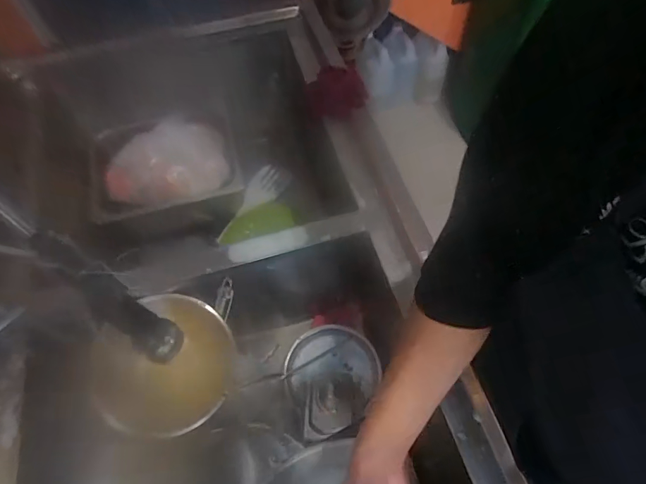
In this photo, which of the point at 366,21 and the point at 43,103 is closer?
the point at 43,103

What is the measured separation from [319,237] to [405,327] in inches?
10.36

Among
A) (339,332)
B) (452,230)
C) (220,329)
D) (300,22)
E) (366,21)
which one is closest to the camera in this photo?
(452,230)

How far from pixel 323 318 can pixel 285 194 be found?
0.359 meters

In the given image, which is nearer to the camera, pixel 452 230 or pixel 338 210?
pixel 452 230

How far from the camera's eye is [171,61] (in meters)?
0.909

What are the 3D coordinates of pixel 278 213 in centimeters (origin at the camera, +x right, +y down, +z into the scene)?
(-11.4, -7.2, 106.3)

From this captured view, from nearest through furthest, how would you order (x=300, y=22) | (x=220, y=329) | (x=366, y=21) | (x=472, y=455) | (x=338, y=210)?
(x=472, y=455) → (x=220, y=329) → (x=300, y=22) → (x=338, y=210) → (x=366, y=21)

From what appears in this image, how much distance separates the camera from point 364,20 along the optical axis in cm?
144.7

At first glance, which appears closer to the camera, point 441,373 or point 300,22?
point 441,373

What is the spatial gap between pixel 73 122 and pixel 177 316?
0.530 meters

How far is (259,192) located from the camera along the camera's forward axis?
1019 millimetres

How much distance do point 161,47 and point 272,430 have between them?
0.780m

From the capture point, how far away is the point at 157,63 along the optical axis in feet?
3.022

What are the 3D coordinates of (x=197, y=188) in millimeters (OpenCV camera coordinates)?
(-271, -116, 904)

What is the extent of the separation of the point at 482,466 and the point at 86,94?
100.0 centimetres

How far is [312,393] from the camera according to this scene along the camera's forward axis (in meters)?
0.792

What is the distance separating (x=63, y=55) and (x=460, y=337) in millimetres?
891

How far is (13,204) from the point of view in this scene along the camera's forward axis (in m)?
0.844

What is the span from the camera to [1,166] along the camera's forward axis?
840 mm

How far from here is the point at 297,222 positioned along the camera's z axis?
110.2 centimetres

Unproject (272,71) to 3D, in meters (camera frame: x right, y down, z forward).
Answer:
(-0.122, -0.413, 1.012)

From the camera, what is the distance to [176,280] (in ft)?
2.042
